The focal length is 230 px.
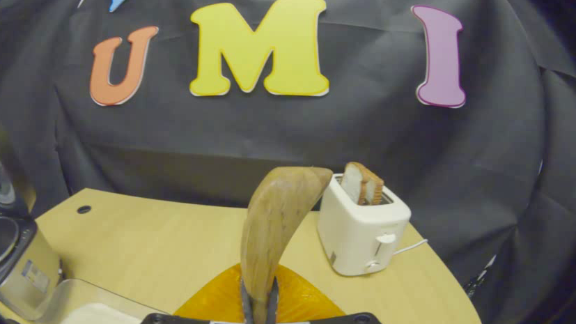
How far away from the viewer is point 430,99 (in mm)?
455

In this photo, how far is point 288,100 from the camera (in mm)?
521

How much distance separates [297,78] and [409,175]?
1.382 ft

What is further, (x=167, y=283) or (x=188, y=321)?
(x=167, y=283)

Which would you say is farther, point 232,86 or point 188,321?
point 232,86

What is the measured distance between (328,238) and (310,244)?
64mm

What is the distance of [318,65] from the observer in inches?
18.97

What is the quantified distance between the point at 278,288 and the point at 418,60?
0.580 metres

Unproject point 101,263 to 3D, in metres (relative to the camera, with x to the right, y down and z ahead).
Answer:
(-0.410, 0.263, 0.319)

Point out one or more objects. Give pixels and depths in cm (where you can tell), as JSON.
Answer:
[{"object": "open cooker", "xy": [5, 256]}, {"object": "wooden table", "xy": [148, 242], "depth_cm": 43.6}, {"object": "white toaster", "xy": [363, 232], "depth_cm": 34.3}, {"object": "spoon", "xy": [276, 214]}]

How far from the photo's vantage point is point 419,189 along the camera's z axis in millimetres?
581

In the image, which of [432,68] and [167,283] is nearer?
[167,283]

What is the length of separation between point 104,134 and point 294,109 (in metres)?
0.657

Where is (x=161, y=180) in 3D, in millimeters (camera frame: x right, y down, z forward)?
(-407, 67, 637)

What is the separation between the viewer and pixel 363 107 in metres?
0.499

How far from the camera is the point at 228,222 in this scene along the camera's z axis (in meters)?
0.576

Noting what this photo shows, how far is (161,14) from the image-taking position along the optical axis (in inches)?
18.63

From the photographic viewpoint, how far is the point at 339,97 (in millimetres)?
501
